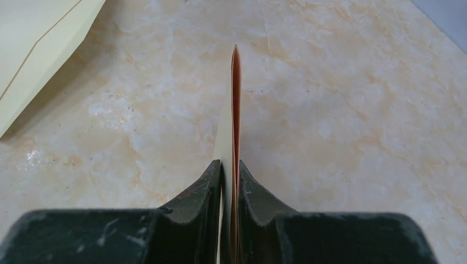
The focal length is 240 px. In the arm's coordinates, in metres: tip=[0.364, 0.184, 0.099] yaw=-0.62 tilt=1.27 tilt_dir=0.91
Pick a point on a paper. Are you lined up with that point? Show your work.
Paper: pixel (45, 25)
Going straight down, the gripper lands at: (215, 189)
Offset right in the image ≈ -0.199 m
Offset up in the image ≈ 0.177 m
Image right, in the arm's axes = (cos(yaw), sin(yaw)) = (cos(-0.62), sin(-0.62)) = (0.814, -0.581)
Image up, in the arm's axes = (-sin(yaw), cos(yaw)) = (0.581, 0.814)
Move = offset right × image right + offset up × image up = -0.199 × (0.814, -0.581) + 0.177 × (0.581, 0.814) = (-0.059, 0.260) m
Target = tip + move = (0.364, 0.184) + (-0.059, 0.260) = (0.305, 0.444) m
Length of the move = √((-0.059)² + 0.260²) = 0.267 m
Lined up (within 0.02 m)? 0.267 ≥ 0.02, so no
